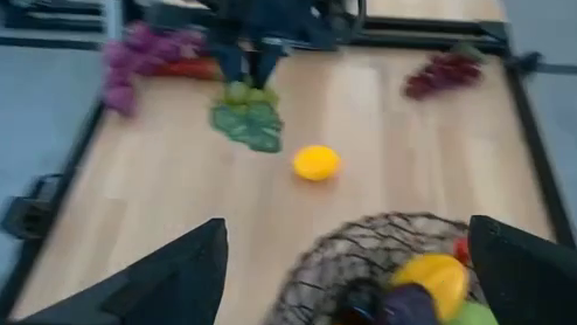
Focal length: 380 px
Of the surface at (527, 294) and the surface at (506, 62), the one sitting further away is the surface at (506, 62).
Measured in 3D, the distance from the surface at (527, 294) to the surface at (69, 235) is 59 cm.
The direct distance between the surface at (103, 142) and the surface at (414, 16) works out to 65 cm.
